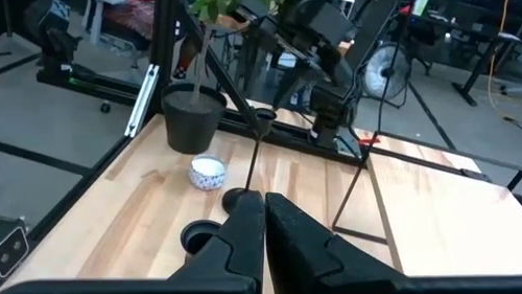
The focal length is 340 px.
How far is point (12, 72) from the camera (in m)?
2.45
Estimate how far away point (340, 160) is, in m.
0.71
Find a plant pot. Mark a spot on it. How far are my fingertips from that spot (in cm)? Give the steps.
Where the fingertips would meet: pixel (271, 211), depth: about 10.9 cm
Plant pot: pixel (192, 120), depth: about 58.6 cm
Ahead = object depth - fingertip depth = 58.6 - 10.9 = 47.7 cm
Right of the fingertips: about -8.8 cm
Down from the fingertips: about -7.4 cm
Total distance = sqrt(ahead^2 + right^2 + down^2) = sqrt(47.7^2 + (-8.8)^2 + (-7.4)^2) = 49.1 cm
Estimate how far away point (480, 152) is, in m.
2.90
